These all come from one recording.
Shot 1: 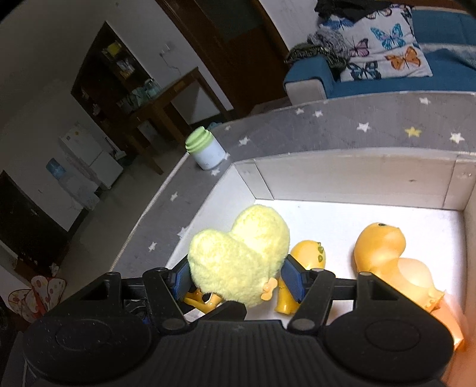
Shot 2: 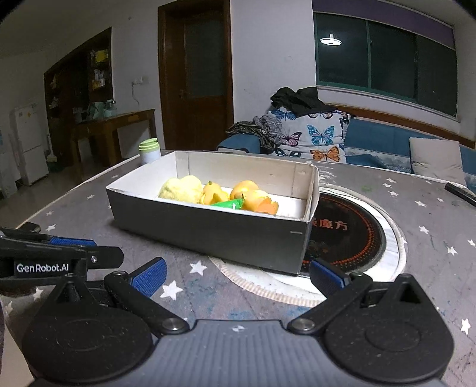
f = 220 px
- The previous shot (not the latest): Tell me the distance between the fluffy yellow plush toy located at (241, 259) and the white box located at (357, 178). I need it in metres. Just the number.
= 0.15
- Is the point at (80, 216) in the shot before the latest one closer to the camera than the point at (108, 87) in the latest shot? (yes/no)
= No.
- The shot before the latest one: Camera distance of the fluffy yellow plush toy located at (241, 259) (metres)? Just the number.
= 0.11
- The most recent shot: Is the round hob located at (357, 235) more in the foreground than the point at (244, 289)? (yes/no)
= No.
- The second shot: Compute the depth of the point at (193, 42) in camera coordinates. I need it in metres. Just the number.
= 2.00
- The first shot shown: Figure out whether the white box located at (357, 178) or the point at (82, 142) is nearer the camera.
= white box located at (357, 178)
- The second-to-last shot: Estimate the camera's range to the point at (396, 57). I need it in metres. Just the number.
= 0.79
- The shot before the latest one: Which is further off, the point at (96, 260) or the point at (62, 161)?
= point at (62, 161)
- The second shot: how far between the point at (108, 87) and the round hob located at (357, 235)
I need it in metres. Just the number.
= 3.33
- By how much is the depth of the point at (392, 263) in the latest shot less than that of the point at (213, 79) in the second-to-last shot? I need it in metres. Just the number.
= 1.84
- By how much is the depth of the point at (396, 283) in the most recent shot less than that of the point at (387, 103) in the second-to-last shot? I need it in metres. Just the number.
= 0.22
